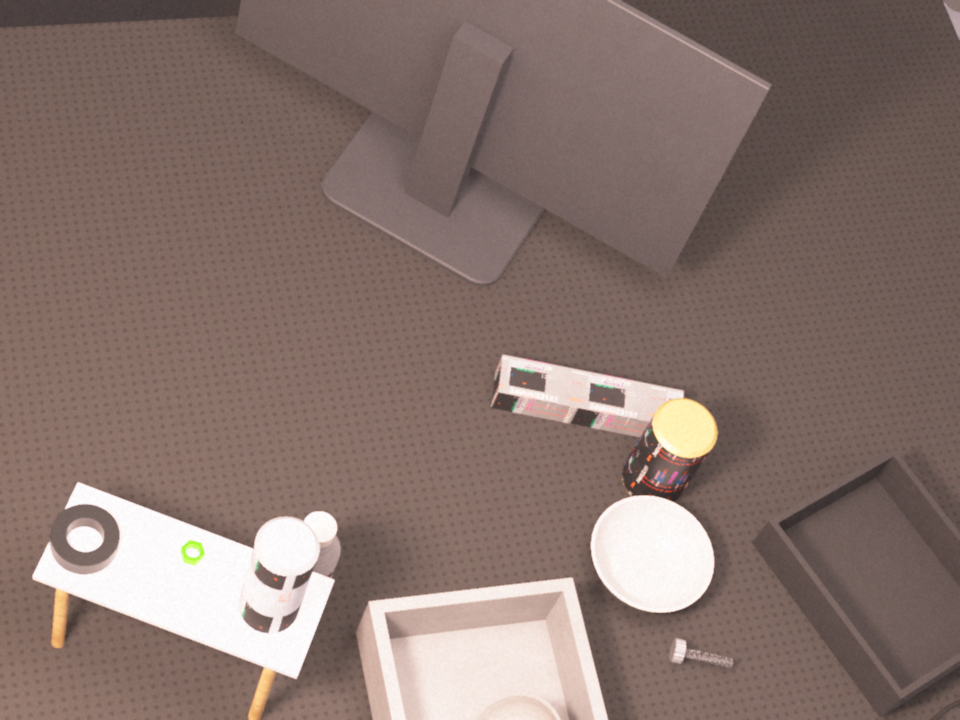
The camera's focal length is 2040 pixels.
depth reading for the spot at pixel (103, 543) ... 176 centimetres
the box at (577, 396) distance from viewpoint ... 210 centimetres
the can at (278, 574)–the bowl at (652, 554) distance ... 52 centimetres
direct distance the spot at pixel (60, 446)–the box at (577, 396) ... 52 centimetres
